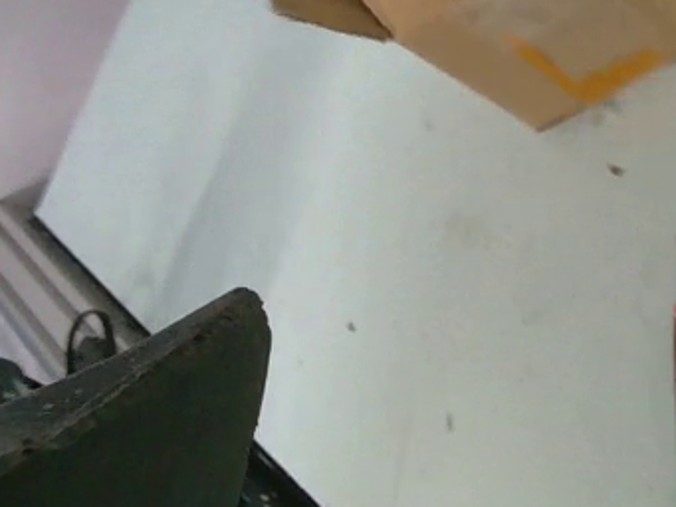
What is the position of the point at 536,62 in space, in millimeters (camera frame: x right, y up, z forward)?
(81, 79, 340)

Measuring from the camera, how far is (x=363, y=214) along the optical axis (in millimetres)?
478

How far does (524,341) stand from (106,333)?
0.320 m

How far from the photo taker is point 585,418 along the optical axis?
0.363m

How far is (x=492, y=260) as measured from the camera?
0.412 meters

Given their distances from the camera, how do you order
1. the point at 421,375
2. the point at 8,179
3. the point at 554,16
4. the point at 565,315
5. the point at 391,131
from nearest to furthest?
the point at 554,16 < the point at 565,315 < the point at 421,375 < the point at 391,131 < the point at 8,179

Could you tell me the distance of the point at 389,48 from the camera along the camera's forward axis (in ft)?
1.595

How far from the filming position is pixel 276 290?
0.518 meters

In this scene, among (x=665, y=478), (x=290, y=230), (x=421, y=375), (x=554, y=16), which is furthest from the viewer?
(x=290, y=230)

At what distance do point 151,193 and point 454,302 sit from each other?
0.921ft

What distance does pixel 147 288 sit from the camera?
607 mm

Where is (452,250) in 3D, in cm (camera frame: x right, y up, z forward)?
(5.9, 0.1, 43.0)

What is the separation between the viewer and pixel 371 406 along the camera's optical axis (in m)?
0.451

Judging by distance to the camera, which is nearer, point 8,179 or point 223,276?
point 223,276

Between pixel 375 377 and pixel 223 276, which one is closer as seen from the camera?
pixel 375 377

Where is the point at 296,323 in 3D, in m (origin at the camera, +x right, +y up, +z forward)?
(-0.021, -0.039, 0.501)

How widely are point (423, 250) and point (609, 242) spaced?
10.7cm

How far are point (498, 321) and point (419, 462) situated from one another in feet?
0.265

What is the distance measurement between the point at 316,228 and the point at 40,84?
1.227ft

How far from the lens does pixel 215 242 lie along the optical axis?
56.5cm

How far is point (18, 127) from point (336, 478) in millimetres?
466

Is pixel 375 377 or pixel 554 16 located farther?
pixel 375 377

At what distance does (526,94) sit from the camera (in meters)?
0.362
